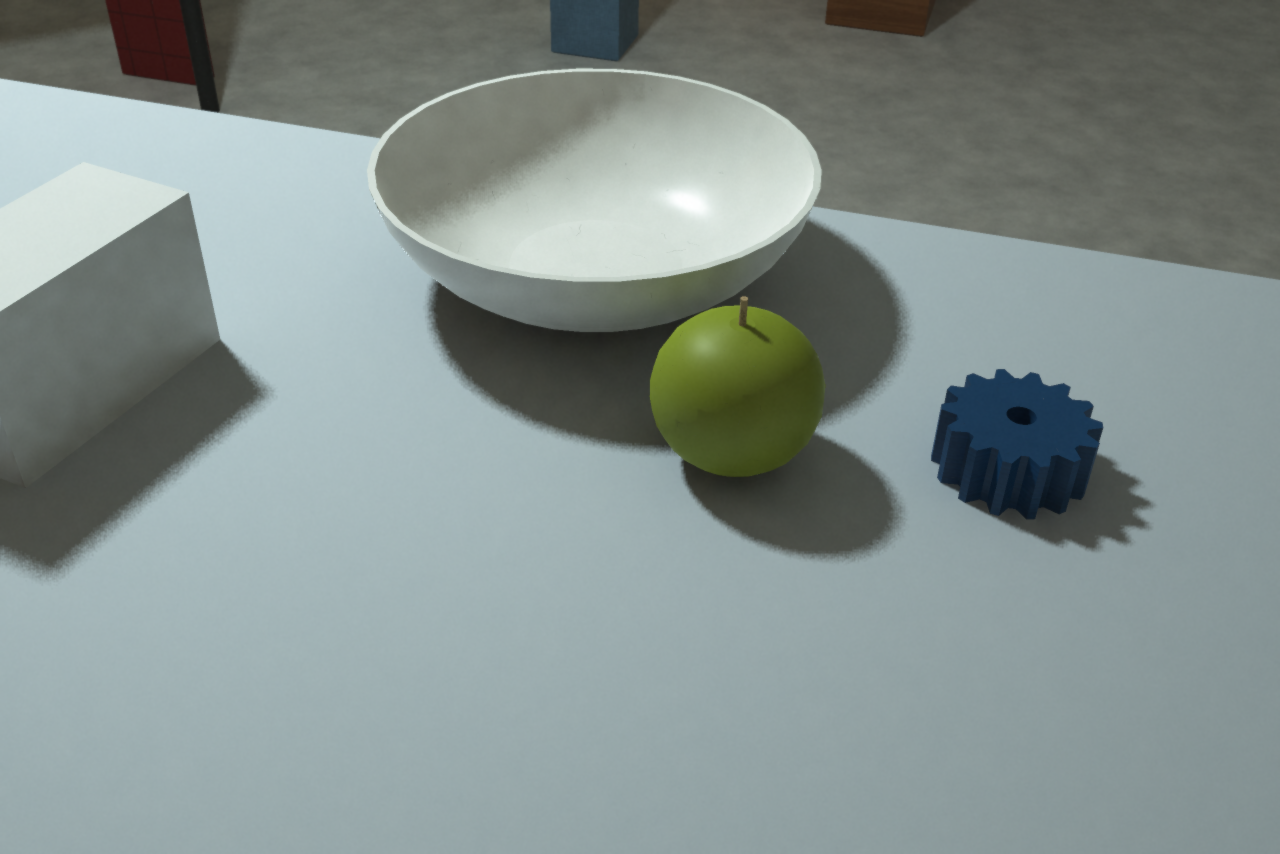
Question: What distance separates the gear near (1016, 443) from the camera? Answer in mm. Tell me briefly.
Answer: 448 millimetres or so.

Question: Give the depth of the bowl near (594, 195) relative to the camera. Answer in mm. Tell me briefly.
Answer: Somewhere near 609 millimetres.

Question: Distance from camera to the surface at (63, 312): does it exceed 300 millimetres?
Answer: Yep

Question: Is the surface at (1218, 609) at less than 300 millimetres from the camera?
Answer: Nope

